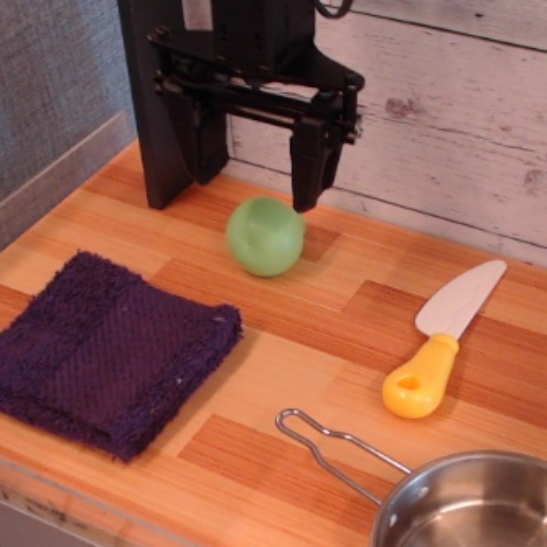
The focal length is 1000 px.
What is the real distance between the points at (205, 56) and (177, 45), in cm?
1.7
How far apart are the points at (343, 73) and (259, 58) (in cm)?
3.7
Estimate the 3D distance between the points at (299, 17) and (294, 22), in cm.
0.5
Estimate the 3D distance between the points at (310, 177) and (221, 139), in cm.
6.5
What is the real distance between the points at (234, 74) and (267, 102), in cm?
2.2
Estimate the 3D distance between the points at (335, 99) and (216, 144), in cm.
7.7
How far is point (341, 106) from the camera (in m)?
0.436
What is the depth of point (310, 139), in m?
0.440
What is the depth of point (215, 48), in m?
0.435
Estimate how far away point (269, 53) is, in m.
0.425
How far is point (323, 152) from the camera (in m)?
0.445
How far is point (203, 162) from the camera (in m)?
0.482
